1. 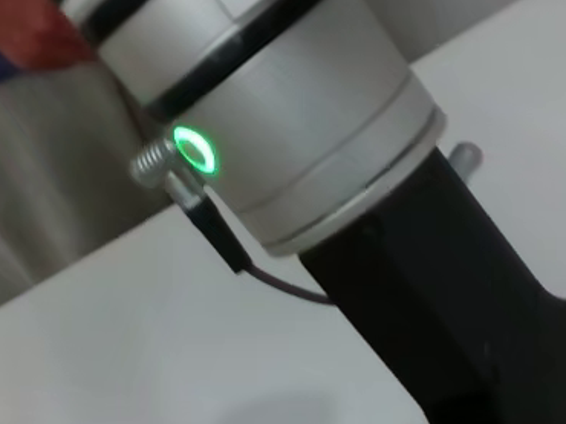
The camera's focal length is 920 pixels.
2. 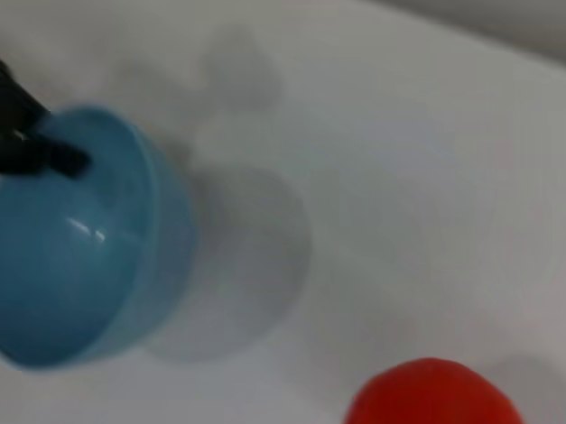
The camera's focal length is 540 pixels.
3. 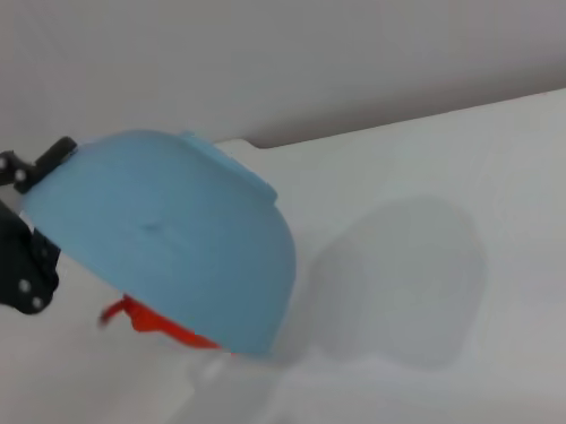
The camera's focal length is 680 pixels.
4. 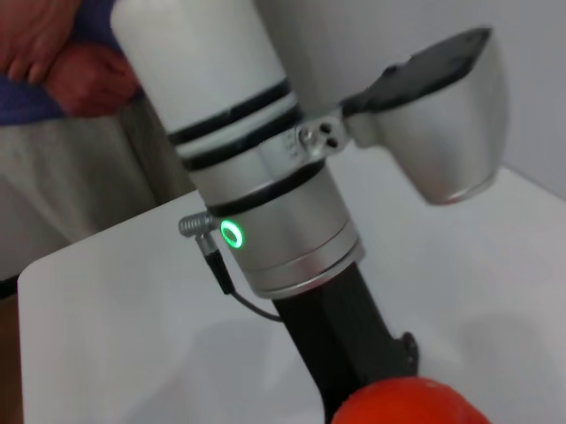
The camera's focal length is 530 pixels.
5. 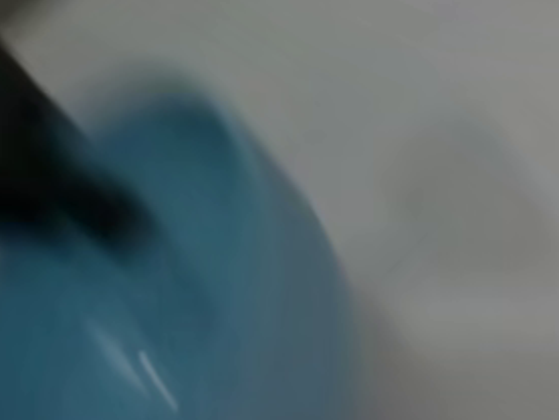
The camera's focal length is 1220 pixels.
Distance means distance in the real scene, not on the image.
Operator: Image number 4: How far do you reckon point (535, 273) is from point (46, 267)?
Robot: ~22.2 inches
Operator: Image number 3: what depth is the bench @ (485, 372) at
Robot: 15.0 inches or so.
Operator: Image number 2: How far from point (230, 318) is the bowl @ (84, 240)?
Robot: I get 4.4 inches.
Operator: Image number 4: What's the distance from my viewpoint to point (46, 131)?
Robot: Depth: 34.1 inches.
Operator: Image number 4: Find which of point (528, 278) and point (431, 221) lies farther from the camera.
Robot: The more distant is point (431, 221).
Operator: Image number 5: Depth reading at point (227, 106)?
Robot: 24.3 inches, roughly.
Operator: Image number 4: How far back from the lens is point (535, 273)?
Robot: Its depth is about 19.5 inches.
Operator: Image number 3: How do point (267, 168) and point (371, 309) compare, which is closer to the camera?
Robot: Point (371, 309) sits closer.
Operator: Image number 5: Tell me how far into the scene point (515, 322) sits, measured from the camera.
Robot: 17.9 inches, roughly.
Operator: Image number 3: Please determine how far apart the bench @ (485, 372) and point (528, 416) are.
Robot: The distance is about 1.4 inches.
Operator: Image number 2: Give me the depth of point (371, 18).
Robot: Looks like 17.8 inches.
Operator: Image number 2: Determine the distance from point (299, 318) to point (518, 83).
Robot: That's roughly 9.0 inches.
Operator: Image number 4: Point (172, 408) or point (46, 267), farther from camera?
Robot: Point (46, 267) is the more distant one.
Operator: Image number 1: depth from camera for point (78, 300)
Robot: Roughly 27.1 inches from the viewpoint.
